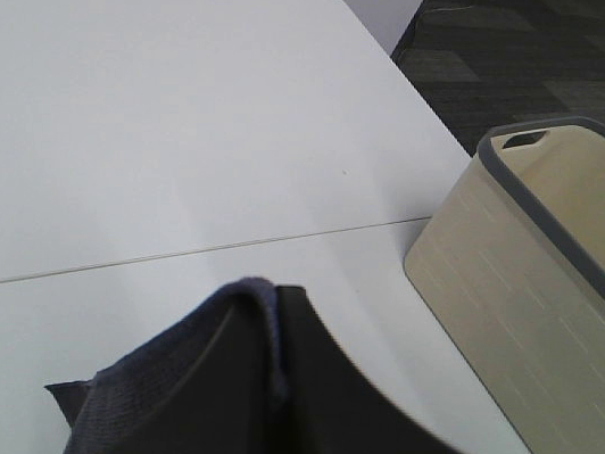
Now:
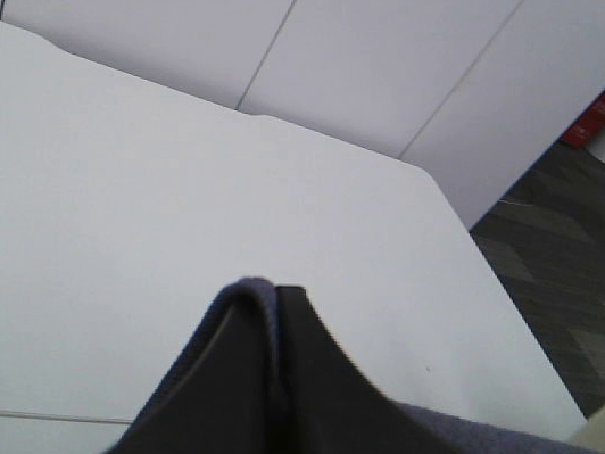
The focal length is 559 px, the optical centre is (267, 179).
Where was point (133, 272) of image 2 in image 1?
[61, 153]
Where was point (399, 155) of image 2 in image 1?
out of view
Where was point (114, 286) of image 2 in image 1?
[46, 168]
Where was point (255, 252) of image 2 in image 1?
[174, 111]
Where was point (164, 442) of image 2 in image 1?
on the gripper
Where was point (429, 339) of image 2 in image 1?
[347, 150]
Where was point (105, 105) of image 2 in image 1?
out of view
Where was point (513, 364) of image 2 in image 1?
[425, 153]
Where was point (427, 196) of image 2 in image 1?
[339, 22]
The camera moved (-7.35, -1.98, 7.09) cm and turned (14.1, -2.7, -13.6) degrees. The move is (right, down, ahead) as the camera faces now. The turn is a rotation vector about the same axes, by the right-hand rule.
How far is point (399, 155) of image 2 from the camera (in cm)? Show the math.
Same point in image 1: out of view, so can't triangulate
Depth by eye ≈ 122.9 cm
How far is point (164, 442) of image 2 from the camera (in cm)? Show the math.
Same point in image 1: it moves with the camera, so can't triangulate
Depth by eye ≈ 6.6 cm
